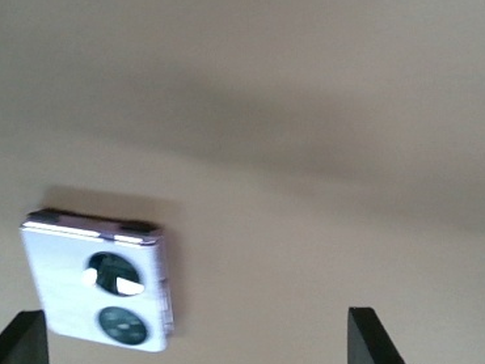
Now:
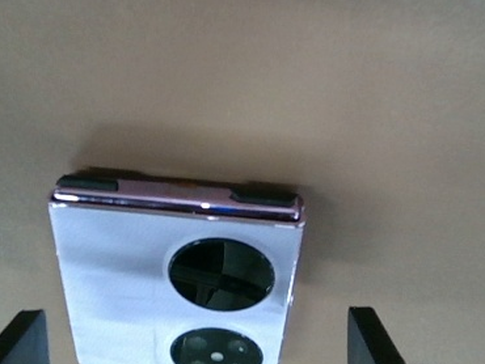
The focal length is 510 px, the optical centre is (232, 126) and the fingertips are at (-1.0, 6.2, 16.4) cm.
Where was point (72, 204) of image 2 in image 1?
[33, 230]
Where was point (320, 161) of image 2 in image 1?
[174, 208]
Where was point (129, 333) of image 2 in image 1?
[73, 307]
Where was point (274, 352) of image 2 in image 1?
[158, 327]
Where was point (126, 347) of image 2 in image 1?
[73, 316]
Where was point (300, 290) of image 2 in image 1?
[175, 283]
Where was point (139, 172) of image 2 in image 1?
[73, 211]
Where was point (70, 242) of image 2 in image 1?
[33, 251]
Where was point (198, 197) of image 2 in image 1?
[101, 228]
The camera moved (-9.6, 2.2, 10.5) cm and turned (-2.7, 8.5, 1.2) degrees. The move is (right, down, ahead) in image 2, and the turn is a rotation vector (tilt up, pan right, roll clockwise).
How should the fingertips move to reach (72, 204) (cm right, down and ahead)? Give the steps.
Match in image 1: (33, 230)
Lens distortion: small
Without the rotation = (33, 230) rotated by (2.7, -8.5, -1.2) degrees = (-56, 217)
Parallax in x = -56 - 72 = -128 px
Pixels from centre = -56 - 232 = -288 px
Depth = (focal length · move right - pixels from centre · move ahead) / parallax = (510 · (-9.6) - (-288) · 10.5) / (-128) = (-4896 - (-3024)) / (-128) = -1872 / (-128) = 14.6 cm
Right of the camera = (x - centre x) · depth / focal length = (72 - 232) · 14.6 / 510 = -4.6 cm
Down from the camera = (y - centre y) · depth / focal length = (204 - 126) · 14.6 / 510 = 2.2 cm
Offset = (right, down, depth) - fingertips = (-4.6, 2.2, 14.6) - (-1.0, 6.2, 16.4) = (-3.6, -4.0, -1.8) cm
Between the fingers? no
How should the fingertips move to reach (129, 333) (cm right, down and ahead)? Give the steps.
Match in image 1: (73, 307)
Lens distortion: small
Without the rotation = (73, 307) rotated by (2.7, -8.5, -1.2) degrees = (-7, 294)
Parallax in x = -7 - 129 = -136 px
Pixels from centre = -7 - 232 = -239 px
Depth = (focal length · move right - pixels from centre · move ahead) / parallax = (510 · (-9.6) - (-239) · 10.5) / (-136) = (-4896 - (-2509.5)) / (-136) = -2386.5 / (-136) = 17.5 cm
Right of the camera = (x - centre x) · depth / focal length = (129 - 232) · 17.5 / 510 = -3.5 cm
Down from the camera = (y - centre y) · depth / focal length = (333 - 126) · 17.5 / 510 = 7.1 cm
Offset = (right, down, depth) - fingertips = (-3.5, 7.1, 17.5) - (-1.0, 6.2, 16.4) = (-2.5, 0.9, 1.1) cm
Between the fingers? maybe
